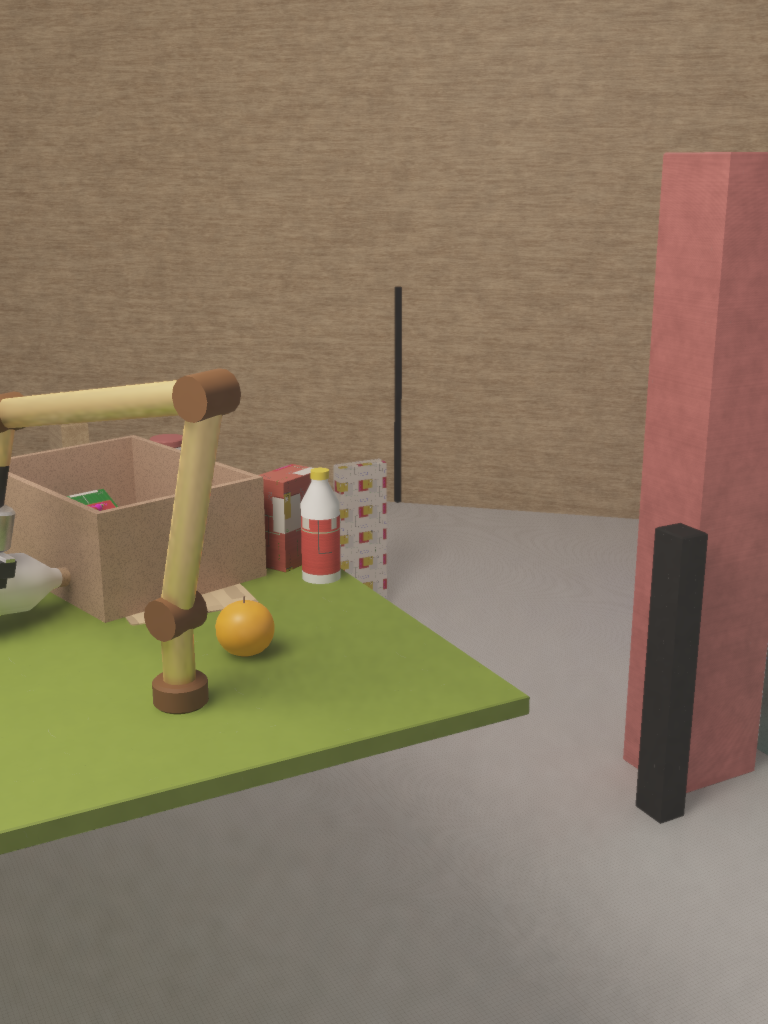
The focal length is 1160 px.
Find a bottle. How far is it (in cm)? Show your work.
Location: (320, 531)
Endpoints: (319, 468), (321, 583)
Apparent size = sqrt((321 - 319)^2 + (583 - 468)^2) = 115 px
Physical size ≈ 19.0 cm
Distance from the camera = focal length * physical size / apparent size = 1160 * 19.0 / 115 = 191.7 cm
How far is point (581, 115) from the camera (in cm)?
464.3
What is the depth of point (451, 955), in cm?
230.4
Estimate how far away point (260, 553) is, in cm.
190.3
